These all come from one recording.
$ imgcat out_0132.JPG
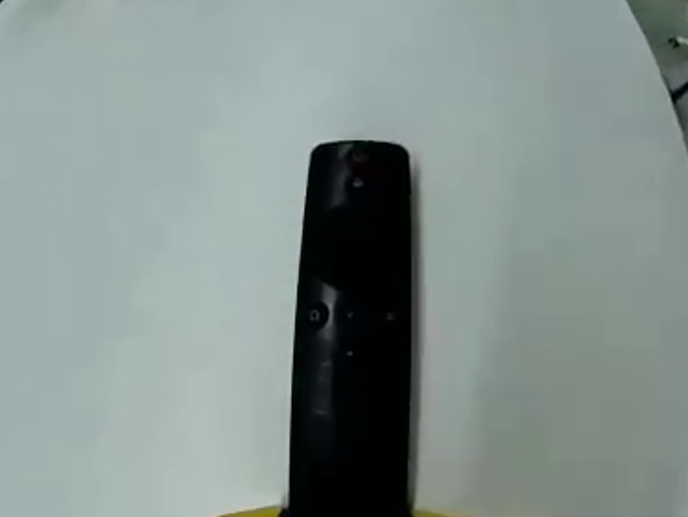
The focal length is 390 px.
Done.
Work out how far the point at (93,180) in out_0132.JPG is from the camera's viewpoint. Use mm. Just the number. 168
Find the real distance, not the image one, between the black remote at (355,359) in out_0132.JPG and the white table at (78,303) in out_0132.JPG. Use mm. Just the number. 129
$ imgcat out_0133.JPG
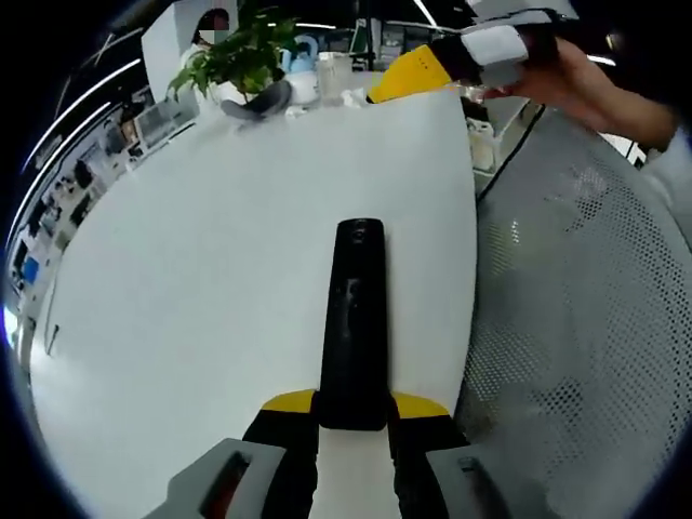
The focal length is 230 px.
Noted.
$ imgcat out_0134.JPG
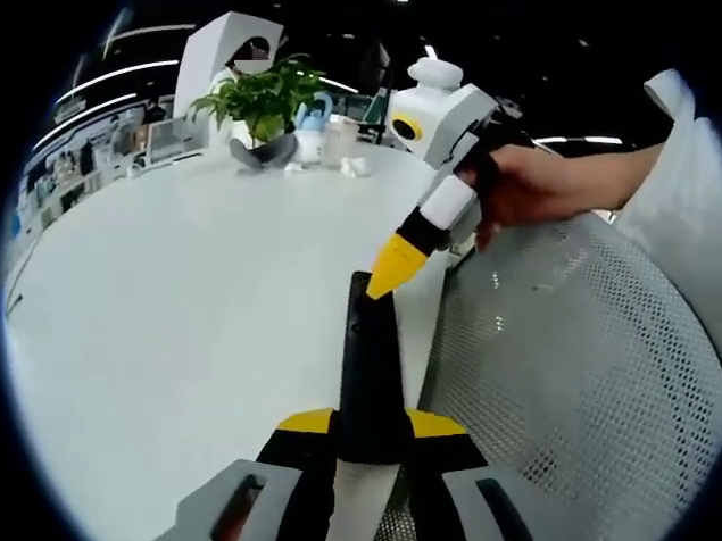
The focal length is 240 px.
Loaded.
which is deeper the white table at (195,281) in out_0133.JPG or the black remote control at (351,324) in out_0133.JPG white table
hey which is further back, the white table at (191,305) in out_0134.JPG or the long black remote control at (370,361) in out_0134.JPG white table
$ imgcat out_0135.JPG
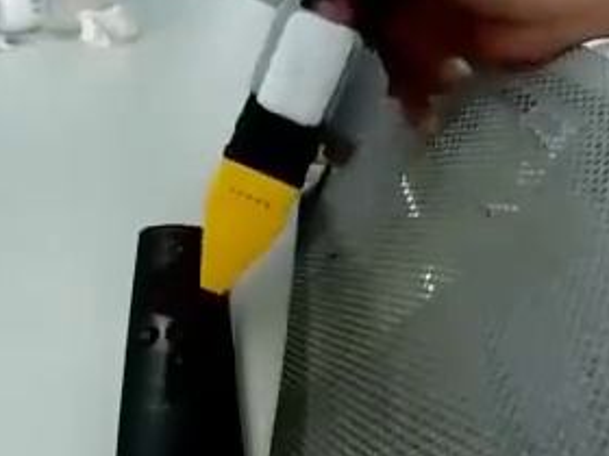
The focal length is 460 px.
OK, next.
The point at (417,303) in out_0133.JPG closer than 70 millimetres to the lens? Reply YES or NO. NO
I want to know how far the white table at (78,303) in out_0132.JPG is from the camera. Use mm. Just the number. 146
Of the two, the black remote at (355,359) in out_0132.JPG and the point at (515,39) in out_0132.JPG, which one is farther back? point at (515,39) in out_0132.JPG
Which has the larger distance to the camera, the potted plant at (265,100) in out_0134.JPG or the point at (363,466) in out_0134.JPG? potted plant at (265,100) in out_0134.JPG
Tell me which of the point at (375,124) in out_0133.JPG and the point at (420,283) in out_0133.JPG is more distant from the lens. point at (375,124) in out_0133.JPG
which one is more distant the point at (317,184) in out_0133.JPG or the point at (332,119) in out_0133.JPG point at (332,119) in out_0133.JPG
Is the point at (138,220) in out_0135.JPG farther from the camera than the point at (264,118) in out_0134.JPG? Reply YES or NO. NO
